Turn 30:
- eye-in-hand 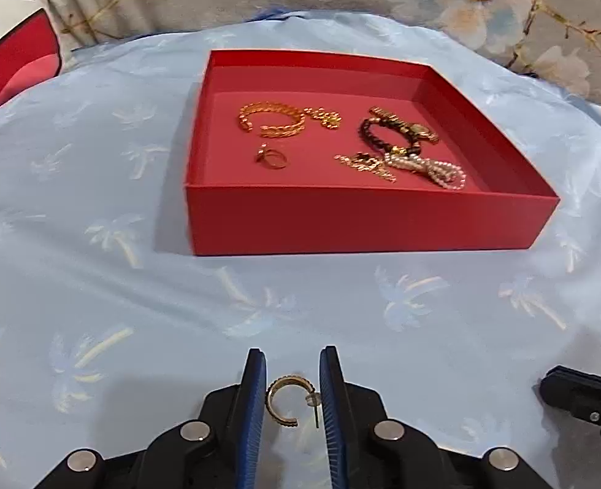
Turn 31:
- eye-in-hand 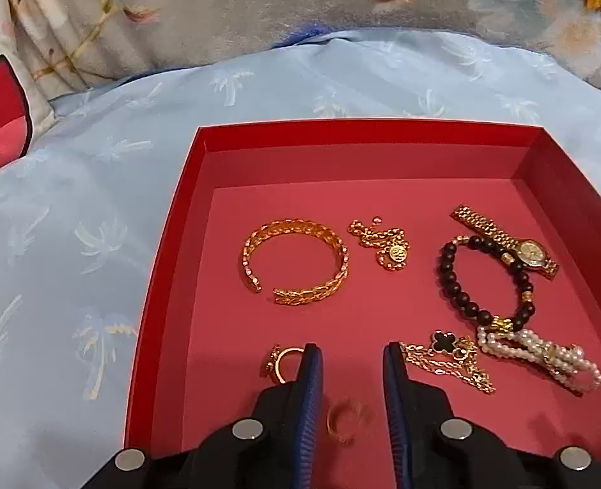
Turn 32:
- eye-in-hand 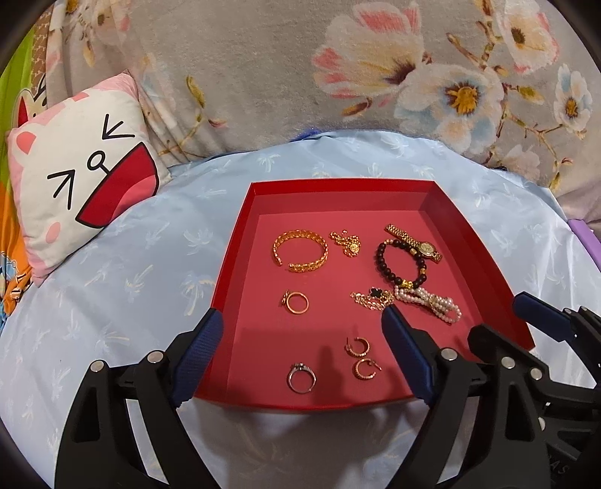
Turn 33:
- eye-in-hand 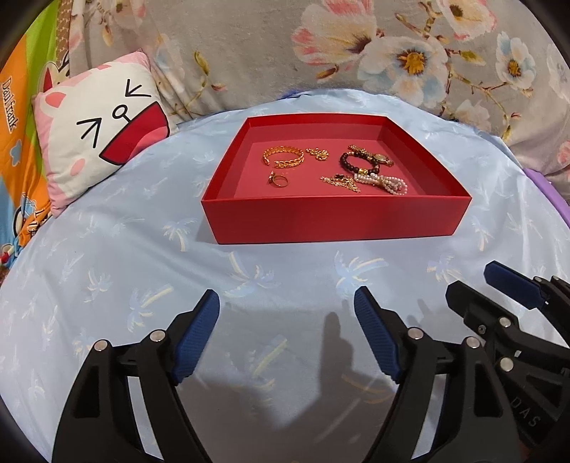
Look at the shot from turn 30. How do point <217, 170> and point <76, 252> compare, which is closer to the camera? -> Point <76, 252>, by the look of it.
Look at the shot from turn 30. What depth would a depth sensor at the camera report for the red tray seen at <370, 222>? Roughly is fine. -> Looks like 21 cm.
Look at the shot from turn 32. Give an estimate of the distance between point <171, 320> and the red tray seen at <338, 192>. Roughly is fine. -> Approximately 24 cm.
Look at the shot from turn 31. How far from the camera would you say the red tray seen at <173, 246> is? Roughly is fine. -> It's 18 cm away.
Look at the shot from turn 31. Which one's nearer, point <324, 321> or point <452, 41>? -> It looks like point <324, 321> is nearer.
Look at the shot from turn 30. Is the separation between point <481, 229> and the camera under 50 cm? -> yep
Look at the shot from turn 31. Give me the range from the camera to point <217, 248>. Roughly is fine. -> I'd estimate 23 cm.
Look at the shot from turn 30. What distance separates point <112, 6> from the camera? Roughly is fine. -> About 43 cm.
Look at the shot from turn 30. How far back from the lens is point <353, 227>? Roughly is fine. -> Roughly 21 cm.
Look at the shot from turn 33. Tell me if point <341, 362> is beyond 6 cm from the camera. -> yep
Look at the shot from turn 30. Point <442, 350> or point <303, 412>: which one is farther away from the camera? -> My answer is point <442, 350>.
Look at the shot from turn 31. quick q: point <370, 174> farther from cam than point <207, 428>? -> yep
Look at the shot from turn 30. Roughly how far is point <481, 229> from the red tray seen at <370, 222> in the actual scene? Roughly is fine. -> Somewhere around 8 cm.
